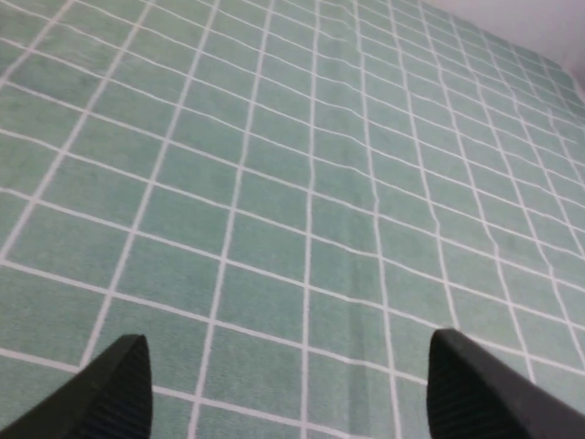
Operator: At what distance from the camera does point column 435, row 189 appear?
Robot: 41.8 cm.
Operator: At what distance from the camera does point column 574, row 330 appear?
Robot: 36.2 cm.
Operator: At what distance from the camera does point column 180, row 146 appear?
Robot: 33.5 cm.
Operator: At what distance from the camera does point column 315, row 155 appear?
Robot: 38.6 cm.
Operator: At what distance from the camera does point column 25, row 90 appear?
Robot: 31.4 cm.
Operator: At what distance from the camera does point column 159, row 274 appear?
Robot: 26.4 cm.
